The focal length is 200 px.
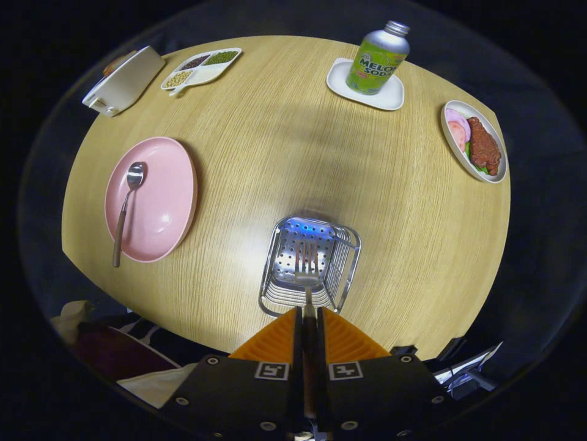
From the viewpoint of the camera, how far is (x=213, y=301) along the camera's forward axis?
0.268m

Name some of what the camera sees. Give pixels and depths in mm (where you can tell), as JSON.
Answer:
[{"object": "wire cutlery holder", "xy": [342, 279]}, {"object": "green soda bottle", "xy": [376, 58]}, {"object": "fork", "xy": [306, 264]}, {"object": "pink plate", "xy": [164, 201], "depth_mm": 264}, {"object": "spoon", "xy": [125, 205]}, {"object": "white coaster", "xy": [391, 97], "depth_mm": 254}]

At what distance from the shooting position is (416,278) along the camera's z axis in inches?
10.20

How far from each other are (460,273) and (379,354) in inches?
12.61

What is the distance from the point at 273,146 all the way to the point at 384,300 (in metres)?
0.309

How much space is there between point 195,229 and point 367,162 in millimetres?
271

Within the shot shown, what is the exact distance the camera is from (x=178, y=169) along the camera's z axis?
260 millimetres

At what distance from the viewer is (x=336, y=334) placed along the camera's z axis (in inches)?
3.74

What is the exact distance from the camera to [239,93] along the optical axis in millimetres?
268

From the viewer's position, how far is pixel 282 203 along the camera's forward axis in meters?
0.266

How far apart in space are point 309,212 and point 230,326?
241 mm

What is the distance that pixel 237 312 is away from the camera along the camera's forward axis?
10.51 inches

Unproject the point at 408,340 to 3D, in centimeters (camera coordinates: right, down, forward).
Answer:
(20.8, 25.4, 25.9)

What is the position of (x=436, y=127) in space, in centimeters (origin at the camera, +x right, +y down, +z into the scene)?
(25.4, -20.2, 25.8)

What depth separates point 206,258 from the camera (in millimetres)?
268
